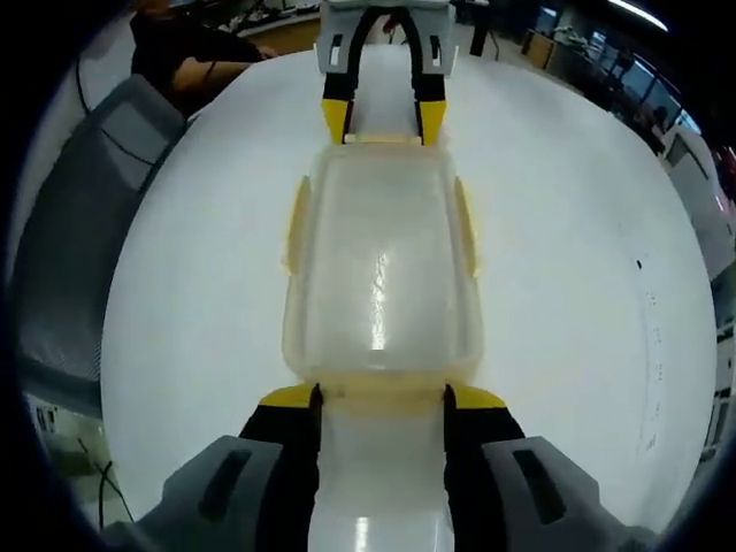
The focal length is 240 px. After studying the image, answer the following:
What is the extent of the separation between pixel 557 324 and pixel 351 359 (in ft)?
0.452

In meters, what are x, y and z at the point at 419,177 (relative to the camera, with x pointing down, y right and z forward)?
(-0.076, 0.031, 0.168)

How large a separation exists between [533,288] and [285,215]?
0.180 m

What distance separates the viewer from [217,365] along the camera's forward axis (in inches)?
4.94

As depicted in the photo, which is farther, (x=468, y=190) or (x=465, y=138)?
(x=465, y=138)

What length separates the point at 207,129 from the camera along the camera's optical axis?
0.224 meters

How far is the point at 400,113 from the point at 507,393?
262mm

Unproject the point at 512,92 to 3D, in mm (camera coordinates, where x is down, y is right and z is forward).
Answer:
(-296, 213, 252)

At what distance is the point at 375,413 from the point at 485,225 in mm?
140

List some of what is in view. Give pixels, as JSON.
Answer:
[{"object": "clear plastic container", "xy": [380, 259]}, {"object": "grey chair", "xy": [81, 230]}]

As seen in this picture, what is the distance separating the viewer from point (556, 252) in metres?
0.151

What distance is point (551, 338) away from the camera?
129 mm

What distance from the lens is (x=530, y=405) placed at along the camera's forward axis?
0.115 m

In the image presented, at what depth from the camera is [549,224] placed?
0.523 feet

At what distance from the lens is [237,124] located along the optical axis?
0.217m

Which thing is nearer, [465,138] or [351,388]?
[351,388]

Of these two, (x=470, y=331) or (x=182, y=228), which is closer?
(x=470, y=331)

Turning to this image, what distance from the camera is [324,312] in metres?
0.134
